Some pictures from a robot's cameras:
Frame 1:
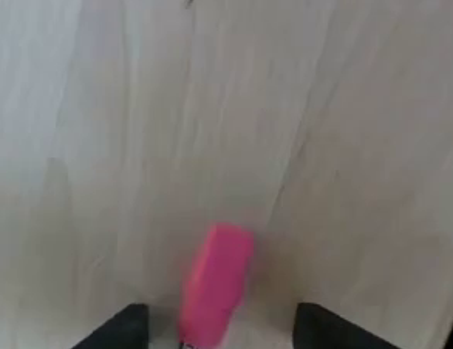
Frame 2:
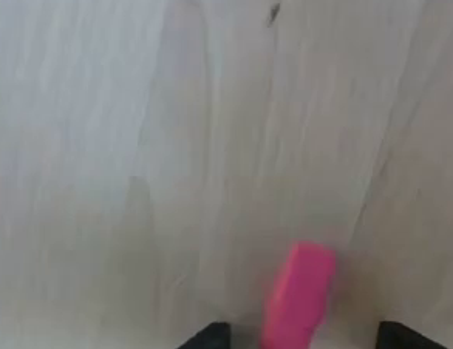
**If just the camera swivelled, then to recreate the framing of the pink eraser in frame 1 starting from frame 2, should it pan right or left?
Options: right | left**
right

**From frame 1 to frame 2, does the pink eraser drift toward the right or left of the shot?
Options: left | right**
right

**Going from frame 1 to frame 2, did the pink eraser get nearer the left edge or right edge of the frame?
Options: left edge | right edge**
right edge

